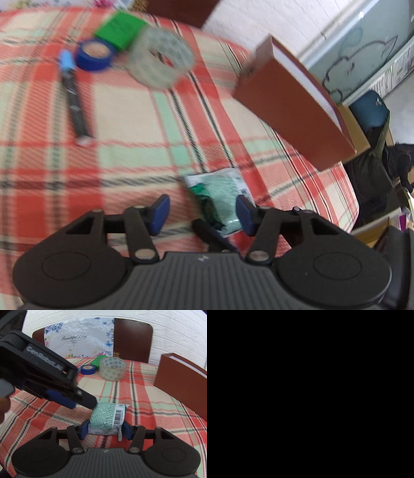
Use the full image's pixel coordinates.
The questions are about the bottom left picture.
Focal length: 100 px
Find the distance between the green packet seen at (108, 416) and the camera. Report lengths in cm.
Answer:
12.5 centimetres
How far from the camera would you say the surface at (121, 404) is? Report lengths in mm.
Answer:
140 millimetres
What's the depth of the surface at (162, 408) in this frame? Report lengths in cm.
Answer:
19.5 centimetres
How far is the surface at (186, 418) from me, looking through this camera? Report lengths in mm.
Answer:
166 millimetres
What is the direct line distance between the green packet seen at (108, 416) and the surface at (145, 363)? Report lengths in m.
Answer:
0.421 metres
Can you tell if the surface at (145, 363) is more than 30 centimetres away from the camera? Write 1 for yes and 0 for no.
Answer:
1
